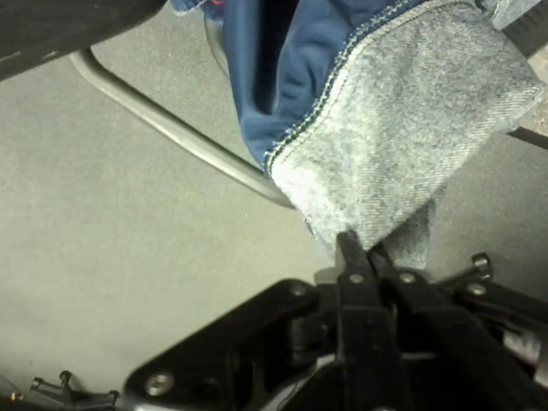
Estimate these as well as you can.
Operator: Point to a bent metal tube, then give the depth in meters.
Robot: column 168, row 131, 0.48 m
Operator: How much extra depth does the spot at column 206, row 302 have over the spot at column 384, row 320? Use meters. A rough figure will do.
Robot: 2.01 m
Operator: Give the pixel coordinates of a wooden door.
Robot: not in the image
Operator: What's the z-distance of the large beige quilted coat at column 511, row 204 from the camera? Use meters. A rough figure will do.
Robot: not in frame
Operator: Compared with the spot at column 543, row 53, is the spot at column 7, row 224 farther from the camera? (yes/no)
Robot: yes
